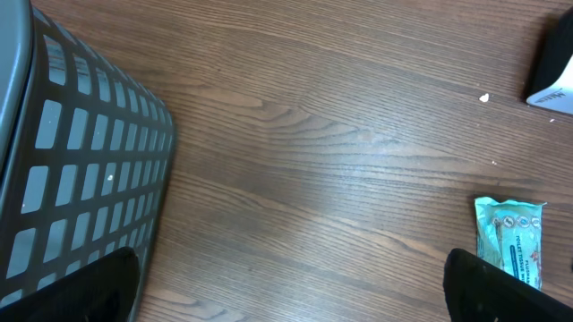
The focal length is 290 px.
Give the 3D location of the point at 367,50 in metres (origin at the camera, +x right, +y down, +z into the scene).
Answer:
(0.105, -0.147, 0.382)

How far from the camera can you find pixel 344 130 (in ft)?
1.261

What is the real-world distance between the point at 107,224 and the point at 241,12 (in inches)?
12.01

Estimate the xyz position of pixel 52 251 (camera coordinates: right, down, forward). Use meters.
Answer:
(-0.159, 0.061, 0.195)

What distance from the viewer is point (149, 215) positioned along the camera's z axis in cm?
34.6

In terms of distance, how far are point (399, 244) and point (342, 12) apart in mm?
316

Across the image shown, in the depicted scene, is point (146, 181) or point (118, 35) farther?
point (118, 35)

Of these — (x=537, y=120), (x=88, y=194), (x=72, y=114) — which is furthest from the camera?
(x=537, y=120)

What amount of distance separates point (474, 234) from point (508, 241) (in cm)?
4.0

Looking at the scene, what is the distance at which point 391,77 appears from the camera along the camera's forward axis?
381 mm

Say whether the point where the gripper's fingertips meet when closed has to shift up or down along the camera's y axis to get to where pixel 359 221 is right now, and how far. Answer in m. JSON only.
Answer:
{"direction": "down", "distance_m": 0.045}

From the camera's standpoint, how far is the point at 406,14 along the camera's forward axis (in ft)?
1.245

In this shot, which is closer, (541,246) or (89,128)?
(89,128)

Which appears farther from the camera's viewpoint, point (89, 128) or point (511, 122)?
point (511, 122)

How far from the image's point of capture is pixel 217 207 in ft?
1.289

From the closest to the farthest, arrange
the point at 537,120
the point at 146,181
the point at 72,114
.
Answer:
the point at 72,114 < the point at 146,181 < the point at 537,120

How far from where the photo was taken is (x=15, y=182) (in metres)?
0.155

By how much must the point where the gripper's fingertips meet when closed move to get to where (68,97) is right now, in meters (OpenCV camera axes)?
(-0.138, -0.074, 0.086)

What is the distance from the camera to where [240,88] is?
1.281 feet

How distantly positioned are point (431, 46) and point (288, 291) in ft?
1.231

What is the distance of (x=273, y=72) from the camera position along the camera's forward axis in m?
0.388

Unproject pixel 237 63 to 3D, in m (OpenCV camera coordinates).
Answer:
(-0.067, -0.133, 0.391)

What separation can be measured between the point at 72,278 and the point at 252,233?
0.328 metres

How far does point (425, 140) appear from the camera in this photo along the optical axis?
14.94 inches

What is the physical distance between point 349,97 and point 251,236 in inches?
8.92

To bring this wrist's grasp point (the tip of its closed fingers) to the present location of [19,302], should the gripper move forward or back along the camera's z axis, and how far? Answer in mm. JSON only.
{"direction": "back", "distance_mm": 35}

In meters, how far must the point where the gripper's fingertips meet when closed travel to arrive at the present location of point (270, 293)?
0.329
